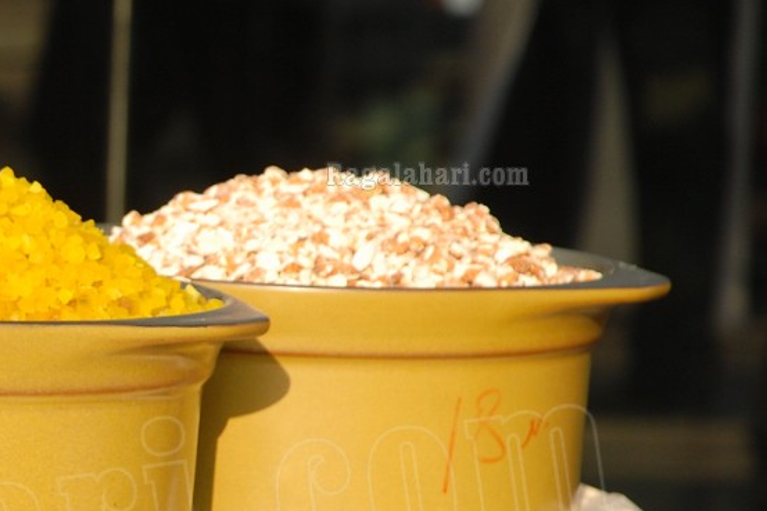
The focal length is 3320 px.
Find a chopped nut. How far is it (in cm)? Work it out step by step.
Pixel: (337, 235)
Edges: (121, 222), (597, 275)
Span in pixels = √((597 − 121)² + (275 − 222)²) = 479 px
Real span ≈ 23.1 cm
Distance = focal length × real span / span in pixels = 3320 × 23.1 / 479 = 160.1 cm
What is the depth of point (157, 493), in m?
1.45
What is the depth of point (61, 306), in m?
1.42
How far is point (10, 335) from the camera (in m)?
1.38
